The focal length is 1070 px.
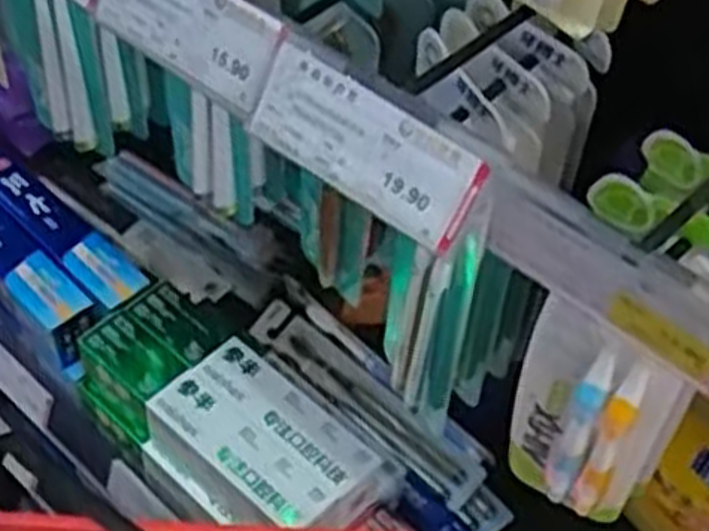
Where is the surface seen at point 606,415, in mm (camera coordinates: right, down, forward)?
(113, 68, 497)

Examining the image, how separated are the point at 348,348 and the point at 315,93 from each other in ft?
1.619

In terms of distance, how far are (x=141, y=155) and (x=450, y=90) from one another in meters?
0.644

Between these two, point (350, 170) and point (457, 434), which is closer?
point (350, 170)

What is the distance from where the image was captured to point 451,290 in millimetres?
532

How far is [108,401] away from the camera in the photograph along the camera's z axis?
79.9cm

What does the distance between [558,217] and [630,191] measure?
0.057 meters

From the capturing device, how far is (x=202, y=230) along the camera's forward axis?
974mm

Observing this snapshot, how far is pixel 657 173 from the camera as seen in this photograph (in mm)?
459

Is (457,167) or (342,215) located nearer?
(457,167)

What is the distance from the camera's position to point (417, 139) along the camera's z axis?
15.49 inches

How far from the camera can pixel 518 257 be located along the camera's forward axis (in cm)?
40.3

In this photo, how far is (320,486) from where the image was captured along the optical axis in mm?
716

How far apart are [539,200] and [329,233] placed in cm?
27.0

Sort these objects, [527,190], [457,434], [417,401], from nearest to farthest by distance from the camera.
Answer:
[527,190]
[417,401]
[457,434]

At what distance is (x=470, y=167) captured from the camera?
38.7 centimetres

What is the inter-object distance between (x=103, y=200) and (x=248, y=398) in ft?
1.119

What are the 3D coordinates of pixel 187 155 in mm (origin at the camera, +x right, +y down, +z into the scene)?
(-107, -70, 686)

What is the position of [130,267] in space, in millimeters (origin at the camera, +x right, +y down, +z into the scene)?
(-177, 1, 840)

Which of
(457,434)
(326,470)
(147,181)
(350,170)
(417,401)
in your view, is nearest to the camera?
(350,170)

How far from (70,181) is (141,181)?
2.82 inches

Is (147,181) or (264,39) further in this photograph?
(147,181)

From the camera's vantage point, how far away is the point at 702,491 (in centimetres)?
73.9
